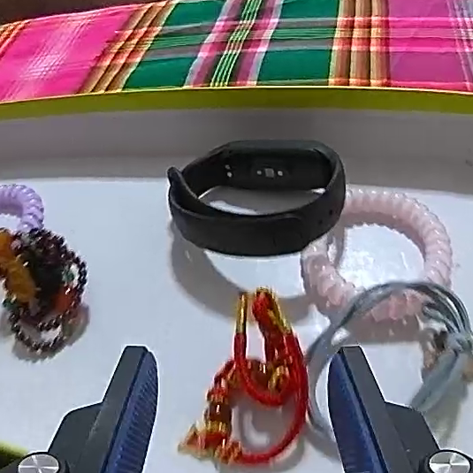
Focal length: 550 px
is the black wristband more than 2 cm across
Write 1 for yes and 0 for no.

1

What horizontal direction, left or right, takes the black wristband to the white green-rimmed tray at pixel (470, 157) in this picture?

right

